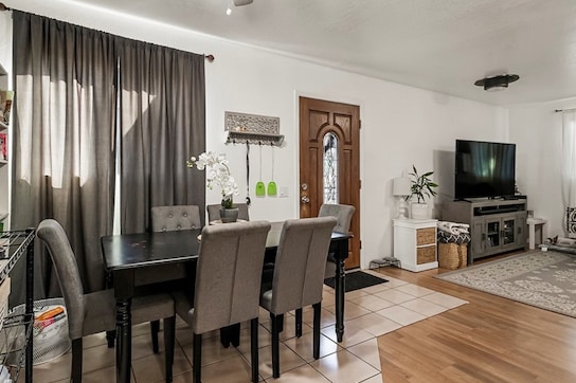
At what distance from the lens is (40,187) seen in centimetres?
235

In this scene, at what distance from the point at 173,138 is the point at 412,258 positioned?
11.2 ft

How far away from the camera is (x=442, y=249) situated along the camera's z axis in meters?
4.58

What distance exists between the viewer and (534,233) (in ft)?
19.0

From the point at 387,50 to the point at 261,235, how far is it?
2.77 meters

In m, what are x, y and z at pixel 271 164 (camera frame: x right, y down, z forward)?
(-0.19, -0.31, 3.58)

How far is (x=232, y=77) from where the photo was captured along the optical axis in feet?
10.8

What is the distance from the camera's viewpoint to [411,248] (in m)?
4.40

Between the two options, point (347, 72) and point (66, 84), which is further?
point (347, 72)

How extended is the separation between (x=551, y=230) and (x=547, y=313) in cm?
375

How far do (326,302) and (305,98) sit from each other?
233cm

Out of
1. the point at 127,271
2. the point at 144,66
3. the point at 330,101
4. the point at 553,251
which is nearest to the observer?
the point at 127,271

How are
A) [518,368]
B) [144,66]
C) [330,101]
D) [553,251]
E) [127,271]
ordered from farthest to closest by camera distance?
[553,251] → [330,101] → [144,66] → [518,368] → [127,271]

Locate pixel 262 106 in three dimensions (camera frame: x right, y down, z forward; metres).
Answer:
(-0.29, -0.95, 3.51)

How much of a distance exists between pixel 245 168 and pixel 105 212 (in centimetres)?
138

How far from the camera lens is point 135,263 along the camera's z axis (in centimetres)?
162

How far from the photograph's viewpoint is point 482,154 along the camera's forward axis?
524cm

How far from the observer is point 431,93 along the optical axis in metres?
5.18

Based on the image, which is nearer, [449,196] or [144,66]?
[144,66]

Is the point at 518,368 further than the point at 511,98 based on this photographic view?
No

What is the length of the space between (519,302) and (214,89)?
12.2 feet

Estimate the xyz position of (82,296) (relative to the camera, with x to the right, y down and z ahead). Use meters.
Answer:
(-1.11, 0.57, 1.71)

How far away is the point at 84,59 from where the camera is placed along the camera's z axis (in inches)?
97.6
